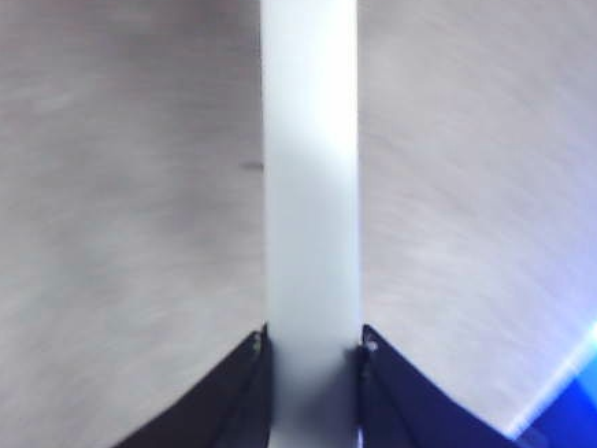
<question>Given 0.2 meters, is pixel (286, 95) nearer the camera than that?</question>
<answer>yes</answer>
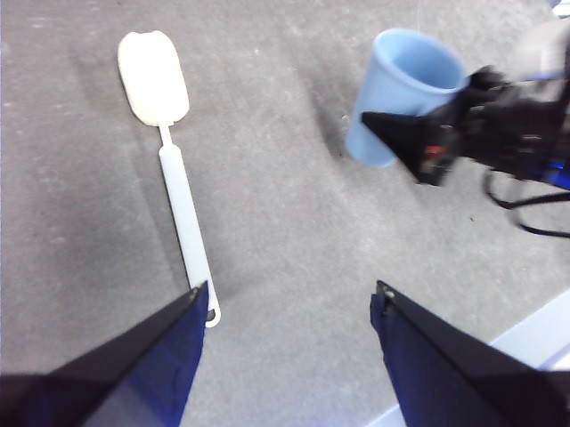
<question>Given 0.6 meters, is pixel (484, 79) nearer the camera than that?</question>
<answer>yes</answer>
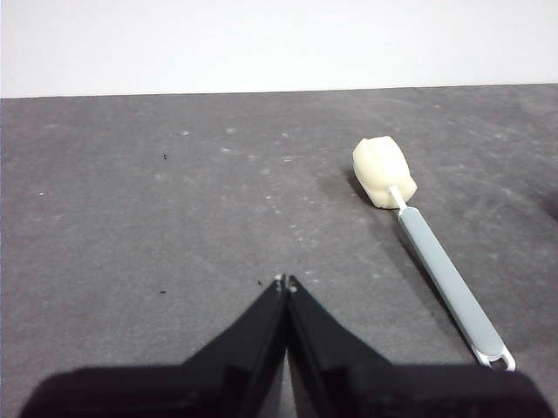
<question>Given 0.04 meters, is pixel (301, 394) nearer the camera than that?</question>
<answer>no</answer>
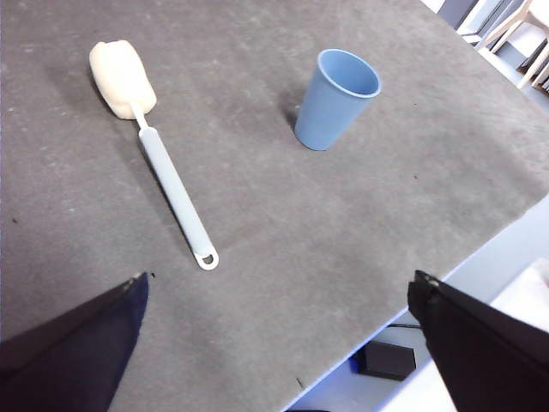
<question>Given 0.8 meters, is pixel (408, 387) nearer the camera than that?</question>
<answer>yes</answer>
